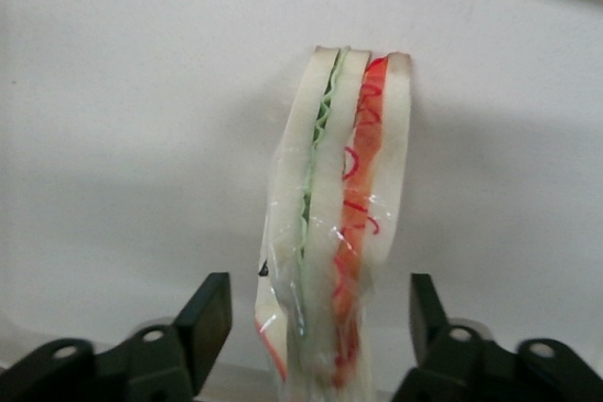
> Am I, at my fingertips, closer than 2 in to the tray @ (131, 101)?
no
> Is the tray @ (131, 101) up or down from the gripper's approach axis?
up
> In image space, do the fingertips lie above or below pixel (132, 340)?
above
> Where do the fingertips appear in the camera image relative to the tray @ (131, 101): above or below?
below
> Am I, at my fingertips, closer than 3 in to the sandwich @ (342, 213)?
yes
